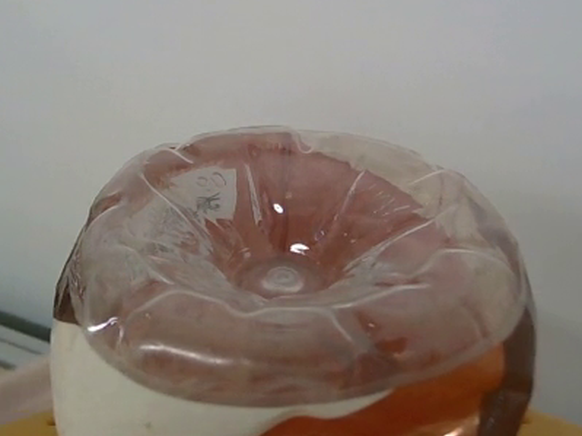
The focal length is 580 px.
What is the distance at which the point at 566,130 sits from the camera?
39.1 centimetres

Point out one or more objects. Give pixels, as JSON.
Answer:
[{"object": "brown-orange bottle", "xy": [286, 304]}]

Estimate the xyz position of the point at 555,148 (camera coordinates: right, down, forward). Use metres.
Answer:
(0.183, -0.049, 0.400)

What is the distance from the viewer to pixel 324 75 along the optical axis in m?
0.421

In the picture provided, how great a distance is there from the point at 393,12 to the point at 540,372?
34.0 centimetres

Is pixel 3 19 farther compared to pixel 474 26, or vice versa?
pixel 3 19

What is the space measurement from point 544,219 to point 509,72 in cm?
11.9

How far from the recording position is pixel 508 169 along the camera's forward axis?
41.8 centimetres

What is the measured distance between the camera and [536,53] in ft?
1.216

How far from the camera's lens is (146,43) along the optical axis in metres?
0.452

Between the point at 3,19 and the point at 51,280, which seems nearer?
the point at 3,19

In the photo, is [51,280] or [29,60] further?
[51,280]

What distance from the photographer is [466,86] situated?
39.5 centimetres

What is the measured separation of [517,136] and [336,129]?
0.130 meters

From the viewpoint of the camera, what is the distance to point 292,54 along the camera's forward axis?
42.0 centimetres

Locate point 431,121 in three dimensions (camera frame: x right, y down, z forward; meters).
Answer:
(0.101, -0.070, 0.417)

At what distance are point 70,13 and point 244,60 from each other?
0.152 meters

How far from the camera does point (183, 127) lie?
0.485 metres
